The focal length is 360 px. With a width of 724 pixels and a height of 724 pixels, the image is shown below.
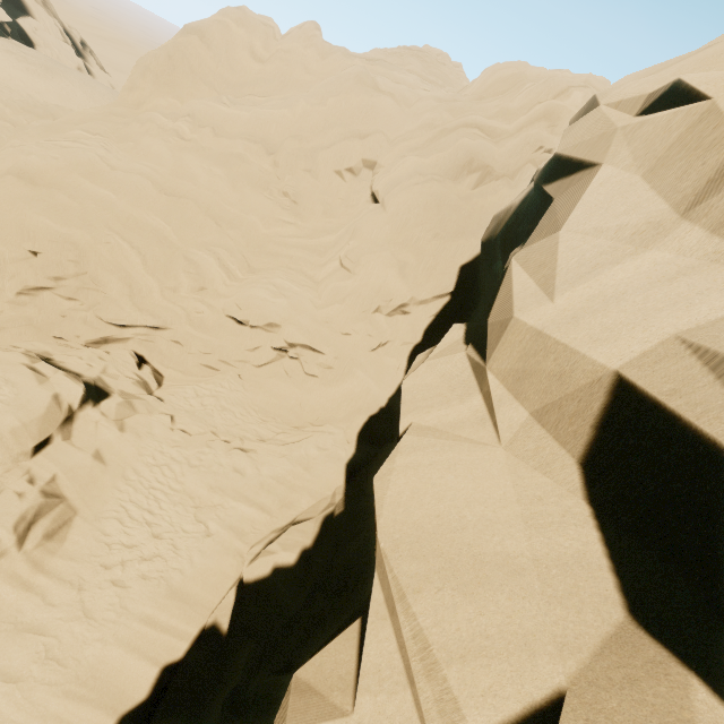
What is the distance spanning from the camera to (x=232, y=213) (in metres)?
15.7

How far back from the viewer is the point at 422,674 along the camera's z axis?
223 centimetres

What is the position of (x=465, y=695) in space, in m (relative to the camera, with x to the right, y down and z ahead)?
(0.56, 1.79, 1.94)

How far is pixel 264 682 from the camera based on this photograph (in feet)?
15.1

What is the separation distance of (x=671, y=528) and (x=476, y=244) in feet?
40.3

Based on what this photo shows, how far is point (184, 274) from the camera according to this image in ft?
47.5

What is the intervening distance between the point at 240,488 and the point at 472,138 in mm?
14898

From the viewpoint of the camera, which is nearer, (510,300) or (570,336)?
(570,336)

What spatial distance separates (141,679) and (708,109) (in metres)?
13.0

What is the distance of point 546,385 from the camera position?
3.07 metres

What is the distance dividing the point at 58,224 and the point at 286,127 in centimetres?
1000

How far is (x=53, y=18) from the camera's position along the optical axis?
249 ft

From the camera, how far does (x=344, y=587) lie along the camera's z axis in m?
5.96

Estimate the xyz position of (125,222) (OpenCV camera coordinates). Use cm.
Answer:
(-926, -546, 1415)

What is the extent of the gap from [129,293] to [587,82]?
2059cm

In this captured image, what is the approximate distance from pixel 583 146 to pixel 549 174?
2.44 ft

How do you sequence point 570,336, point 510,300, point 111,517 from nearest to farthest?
1. point 570,336
2. point 510,300
3. point 111,517

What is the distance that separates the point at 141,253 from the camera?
13953 millimetres

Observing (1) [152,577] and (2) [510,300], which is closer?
(2) [510,300]

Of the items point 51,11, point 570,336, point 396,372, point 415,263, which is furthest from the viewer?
point 51,11

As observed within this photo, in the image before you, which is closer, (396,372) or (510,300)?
(510,300)

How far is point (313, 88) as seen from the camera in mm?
16281

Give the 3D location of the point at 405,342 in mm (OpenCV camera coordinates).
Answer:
(1781, -810, 14805)
